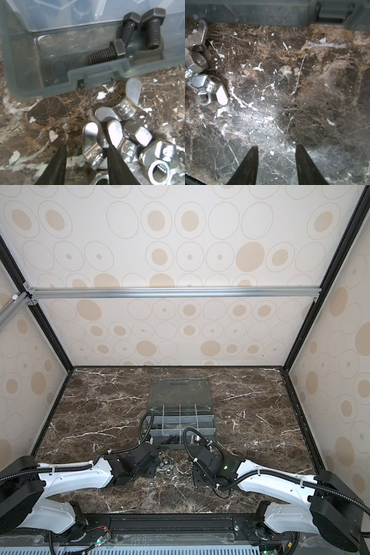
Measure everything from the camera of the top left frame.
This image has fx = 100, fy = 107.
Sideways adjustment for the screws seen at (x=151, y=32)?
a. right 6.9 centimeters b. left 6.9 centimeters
a. right 6.9 centimeters
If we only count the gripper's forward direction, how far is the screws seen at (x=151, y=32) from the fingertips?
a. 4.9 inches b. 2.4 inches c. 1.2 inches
b. 2.4 inches
